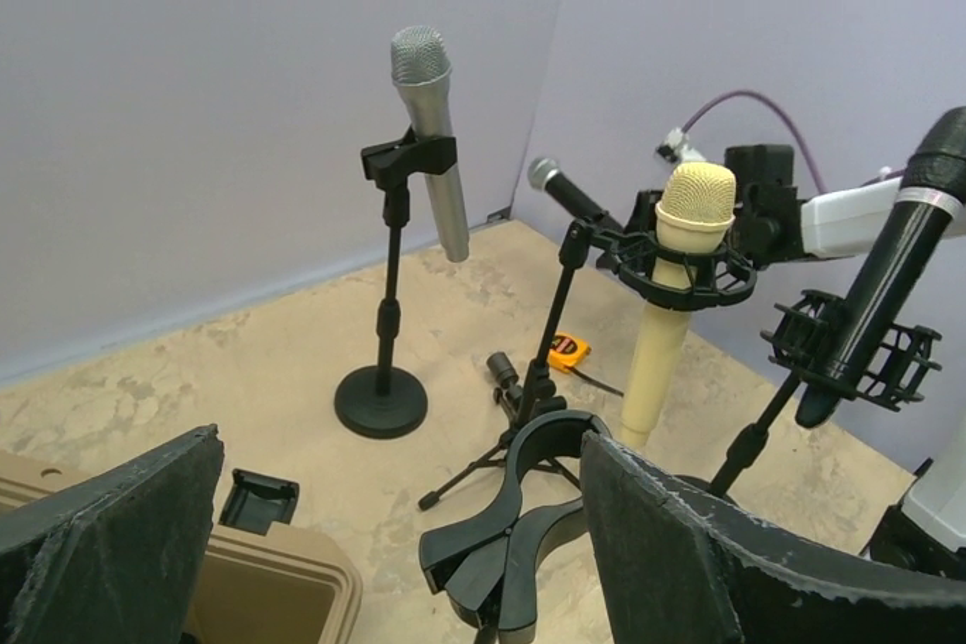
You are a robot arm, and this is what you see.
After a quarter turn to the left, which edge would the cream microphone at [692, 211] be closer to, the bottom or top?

Top.

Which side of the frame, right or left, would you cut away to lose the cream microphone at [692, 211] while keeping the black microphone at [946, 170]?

Left.

